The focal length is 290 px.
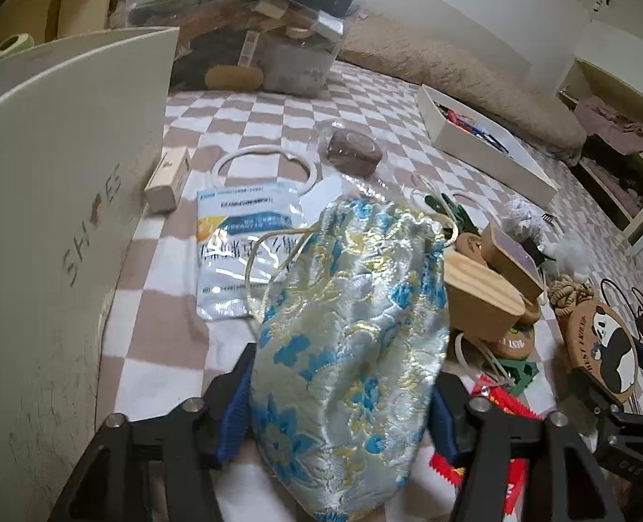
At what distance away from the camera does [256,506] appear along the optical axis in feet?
0.250

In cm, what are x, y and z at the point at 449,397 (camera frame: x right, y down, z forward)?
(4.0, 4.3, 7.6)

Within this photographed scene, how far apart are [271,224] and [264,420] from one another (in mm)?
112

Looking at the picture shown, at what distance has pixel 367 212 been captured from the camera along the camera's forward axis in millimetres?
99

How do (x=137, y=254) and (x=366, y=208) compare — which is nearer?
(x=366, y=208)

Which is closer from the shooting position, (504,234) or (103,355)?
(103,355)

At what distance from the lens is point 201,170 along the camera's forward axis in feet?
0.662

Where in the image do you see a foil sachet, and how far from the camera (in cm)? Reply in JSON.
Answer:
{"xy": [243, 245], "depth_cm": 15.1}

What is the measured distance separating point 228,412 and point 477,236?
23.0 centimetres

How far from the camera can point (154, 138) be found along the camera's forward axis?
157 millimetres

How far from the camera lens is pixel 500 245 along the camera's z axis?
19.1 centimetres

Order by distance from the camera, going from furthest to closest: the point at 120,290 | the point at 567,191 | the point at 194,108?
the point at 567,191
the point at 194,108
the point at 120,290

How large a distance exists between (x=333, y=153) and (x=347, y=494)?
0.248m

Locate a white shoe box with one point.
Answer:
[58,199]

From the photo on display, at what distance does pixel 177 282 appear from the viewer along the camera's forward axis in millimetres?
134

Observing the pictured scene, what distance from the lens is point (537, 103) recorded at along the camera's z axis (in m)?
0.771

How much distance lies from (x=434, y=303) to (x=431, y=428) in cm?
4.3

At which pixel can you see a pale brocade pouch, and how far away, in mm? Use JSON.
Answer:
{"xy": [346, 309], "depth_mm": 81}

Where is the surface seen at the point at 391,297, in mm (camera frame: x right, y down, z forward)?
(21, 11, 84)

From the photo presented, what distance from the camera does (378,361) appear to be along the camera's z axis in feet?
0.266
